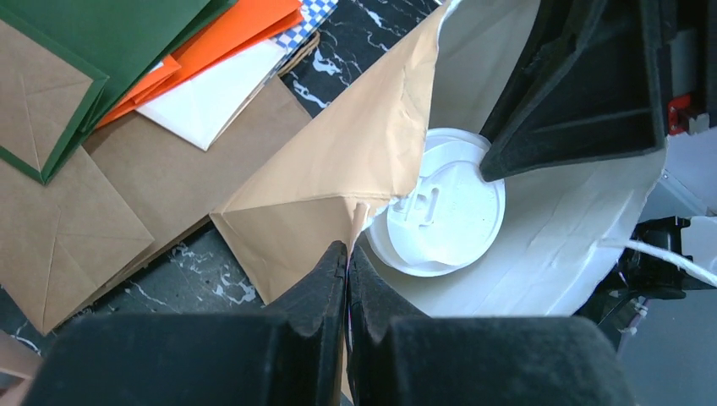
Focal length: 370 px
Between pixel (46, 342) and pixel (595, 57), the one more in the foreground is pixel (595, 57).
